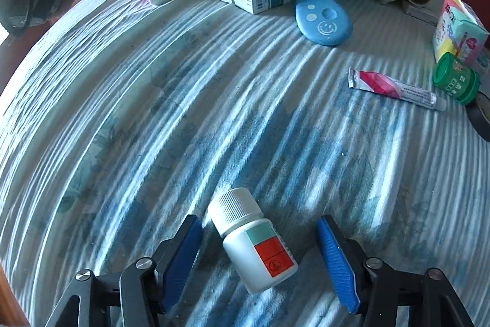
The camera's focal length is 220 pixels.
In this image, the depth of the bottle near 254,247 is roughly 0.09 meters.
